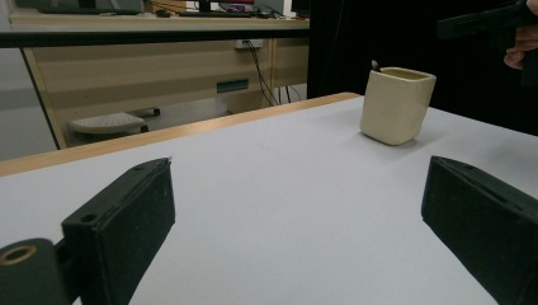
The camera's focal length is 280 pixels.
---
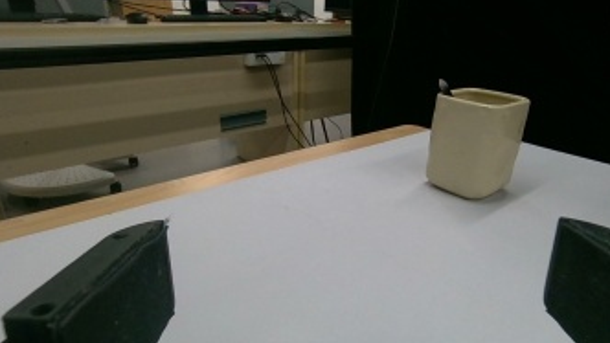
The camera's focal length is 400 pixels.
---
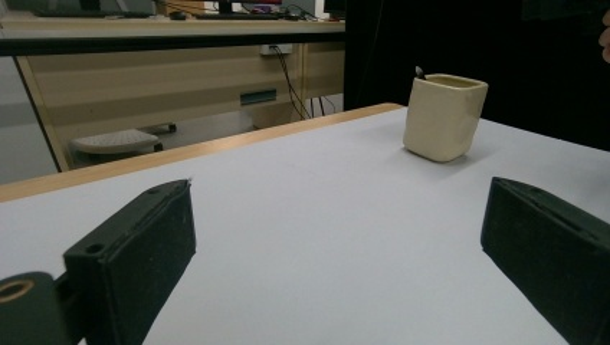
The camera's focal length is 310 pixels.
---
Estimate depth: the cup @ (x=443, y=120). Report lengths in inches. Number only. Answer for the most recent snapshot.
16.3
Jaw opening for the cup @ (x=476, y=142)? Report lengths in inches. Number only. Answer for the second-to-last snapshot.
3.8
